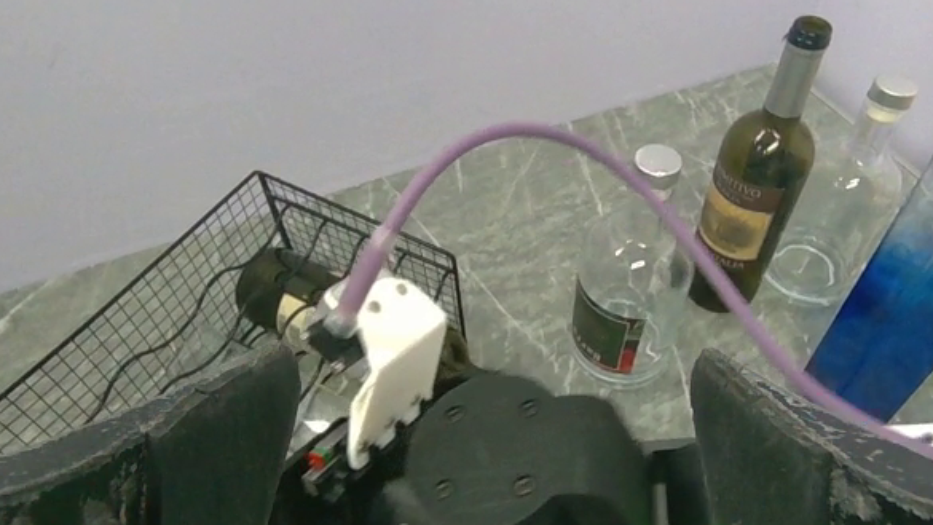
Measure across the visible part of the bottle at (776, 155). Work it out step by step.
Physical size ≈ 7.1 cm
Edge pixels: (726, 134), (809, 170)
Size in the image = √((809 − 726)² + (170 − 134)²) = 90 px
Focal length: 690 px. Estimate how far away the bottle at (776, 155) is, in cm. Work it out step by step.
Distance from the camera = focal length × physical size ÷ size in the image = 690 × 7.1 ÷ 90 = 54.4 cm
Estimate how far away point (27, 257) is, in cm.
67.3
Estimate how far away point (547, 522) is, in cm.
21.4
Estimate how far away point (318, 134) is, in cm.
72.5
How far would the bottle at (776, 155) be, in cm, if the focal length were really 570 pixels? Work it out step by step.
Distance from the camera = focal length × physical size ÷ size in the image = 570 × 7.1 ÷ 90 = 45.0 cm
